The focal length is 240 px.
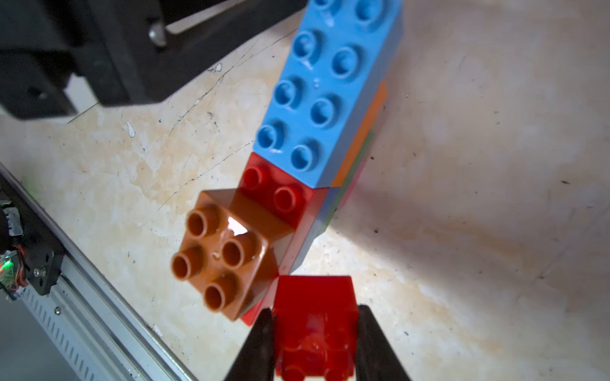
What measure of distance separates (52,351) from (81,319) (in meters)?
0.09

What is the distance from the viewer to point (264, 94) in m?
0.18

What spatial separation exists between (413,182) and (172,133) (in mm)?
210

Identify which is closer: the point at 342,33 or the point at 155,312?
the point at 342,33

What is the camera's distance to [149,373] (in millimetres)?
245

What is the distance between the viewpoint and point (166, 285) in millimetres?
232

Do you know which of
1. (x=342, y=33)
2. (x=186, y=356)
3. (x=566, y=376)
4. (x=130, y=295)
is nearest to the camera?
(x=342, y=33)

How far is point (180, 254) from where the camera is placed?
9.6 centimetres

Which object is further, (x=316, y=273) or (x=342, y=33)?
(x=316, y=273)

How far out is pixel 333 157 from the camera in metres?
0.10

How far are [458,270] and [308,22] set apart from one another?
146mm

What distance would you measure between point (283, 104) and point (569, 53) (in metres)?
0.15

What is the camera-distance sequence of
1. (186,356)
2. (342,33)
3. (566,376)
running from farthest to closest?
(186,356) → (566,376) → (342,33)

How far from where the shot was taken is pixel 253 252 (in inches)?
3.50

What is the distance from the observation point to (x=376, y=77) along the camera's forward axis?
93 millimetres

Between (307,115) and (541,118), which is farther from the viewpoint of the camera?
(541,118)

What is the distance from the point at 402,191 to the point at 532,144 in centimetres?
6.9

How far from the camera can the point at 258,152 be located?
0.334 feet

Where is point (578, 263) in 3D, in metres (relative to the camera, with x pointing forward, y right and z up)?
(0.117, 0.141, -0.035)

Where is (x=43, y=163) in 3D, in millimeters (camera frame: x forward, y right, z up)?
(308, -332, 32)

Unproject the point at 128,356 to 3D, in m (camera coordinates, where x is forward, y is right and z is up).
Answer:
(0.257, -0.191, -0.167)

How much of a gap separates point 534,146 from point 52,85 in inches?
7.93

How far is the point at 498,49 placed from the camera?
0.420ft
